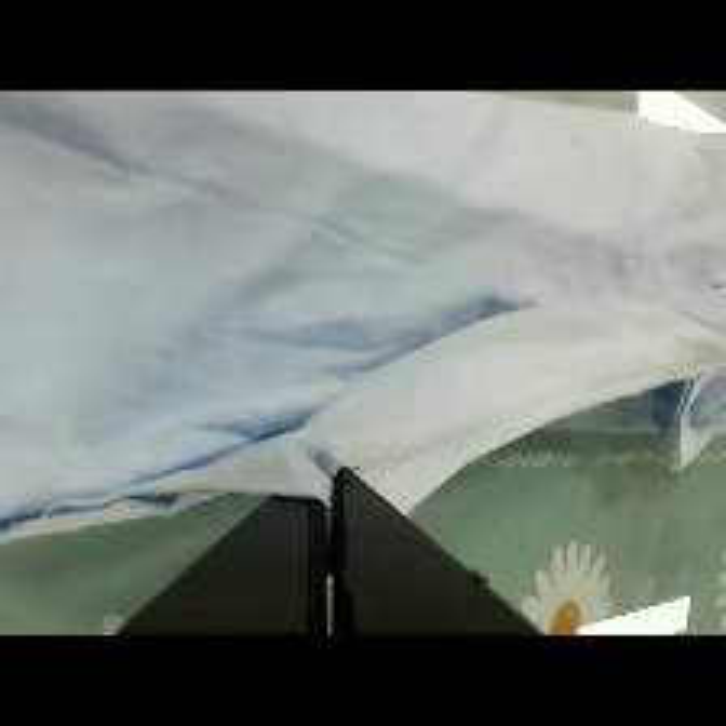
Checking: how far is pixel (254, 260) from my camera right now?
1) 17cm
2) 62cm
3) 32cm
3)
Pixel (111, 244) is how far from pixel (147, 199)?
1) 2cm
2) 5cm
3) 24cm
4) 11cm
1)
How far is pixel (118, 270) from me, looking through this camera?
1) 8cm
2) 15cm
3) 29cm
3)
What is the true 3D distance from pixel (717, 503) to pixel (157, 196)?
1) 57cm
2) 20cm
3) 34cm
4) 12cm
1)
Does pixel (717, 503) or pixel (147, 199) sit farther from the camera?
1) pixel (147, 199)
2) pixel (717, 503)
2)
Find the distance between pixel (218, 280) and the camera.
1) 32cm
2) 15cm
1)
